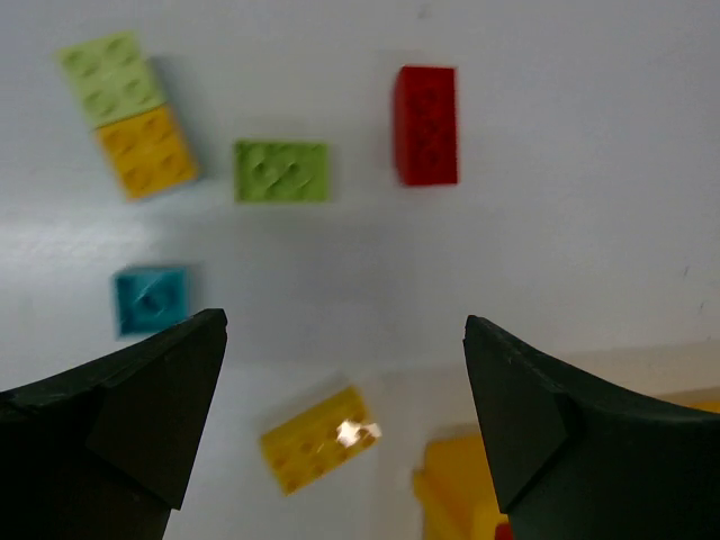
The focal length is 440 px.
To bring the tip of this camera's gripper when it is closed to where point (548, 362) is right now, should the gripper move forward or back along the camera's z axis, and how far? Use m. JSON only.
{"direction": "back", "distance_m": 0.050}

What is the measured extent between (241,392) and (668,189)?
0.330m

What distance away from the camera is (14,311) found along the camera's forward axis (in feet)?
0.693

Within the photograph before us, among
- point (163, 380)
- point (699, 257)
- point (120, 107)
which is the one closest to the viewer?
point (163, 380)

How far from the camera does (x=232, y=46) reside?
0.224m

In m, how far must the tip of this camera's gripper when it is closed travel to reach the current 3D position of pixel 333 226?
0.112

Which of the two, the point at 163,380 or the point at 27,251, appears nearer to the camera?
the point at 163,380

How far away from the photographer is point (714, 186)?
1.102ft

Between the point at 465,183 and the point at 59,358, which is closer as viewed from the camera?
the point at 59,358

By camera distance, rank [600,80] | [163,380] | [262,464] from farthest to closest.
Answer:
1. [600,80]
2. [262,464]
3. [163,380]

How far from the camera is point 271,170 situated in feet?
0.716

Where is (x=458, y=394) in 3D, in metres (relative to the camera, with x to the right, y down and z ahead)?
(0.065, 0.080, 0.292)

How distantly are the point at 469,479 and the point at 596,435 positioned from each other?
0.668ft

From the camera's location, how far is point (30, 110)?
0.664 ft

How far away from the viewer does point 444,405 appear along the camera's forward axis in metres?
0.290

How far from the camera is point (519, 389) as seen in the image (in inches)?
3.83

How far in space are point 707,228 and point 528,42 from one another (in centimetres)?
20.9

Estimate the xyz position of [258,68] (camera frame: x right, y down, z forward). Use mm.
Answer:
(-53, -107, 229)

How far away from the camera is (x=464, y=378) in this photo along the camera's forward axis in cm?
29.2

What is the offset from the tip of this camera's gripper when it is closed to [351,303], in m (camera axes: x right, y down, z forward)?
(0.001, 0.001, 0.112)

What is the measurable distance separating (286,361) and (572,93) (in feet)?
0.820

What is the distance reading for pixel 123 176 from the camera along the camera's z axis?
18.4 centimetres

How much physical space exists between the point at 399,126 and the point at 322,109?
0.044 metres

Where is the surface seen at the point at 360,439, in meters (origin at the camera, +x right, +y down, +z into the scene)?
(0.000, 0.094, 0.252)

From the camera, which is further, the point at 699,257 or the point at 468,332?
the point at 699,257

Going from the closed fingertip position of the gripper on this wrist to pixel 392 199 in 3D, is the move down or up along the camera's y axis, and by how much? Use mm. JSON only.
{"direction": "up", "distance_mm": 60}

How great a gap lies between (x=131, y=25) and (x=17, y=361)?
0.173m
